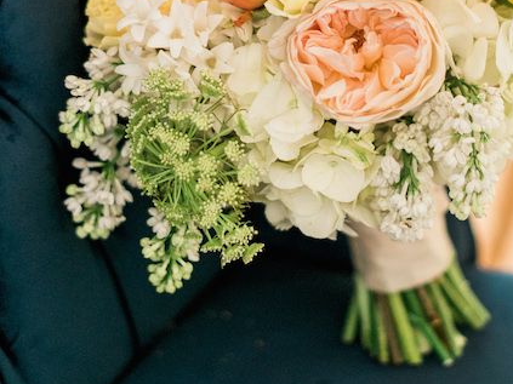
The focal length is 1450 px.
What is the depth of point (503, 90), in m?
0.788
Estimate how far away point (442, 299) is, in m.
0.948
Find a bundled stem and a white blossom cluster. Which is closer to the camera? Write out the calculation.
Bundled stem: pixel (415, 319), depth ≈ 94.0 cm
White blossom cluster: pixel (103, 143), depth ≈ 82.3 cm
Depths: 82.3 < 94.0
Answer: white blossom cluster
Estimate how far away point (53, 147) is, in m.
0.870
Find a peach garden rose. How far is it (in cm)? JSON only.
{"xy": [366, 56], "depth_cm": 75.4}
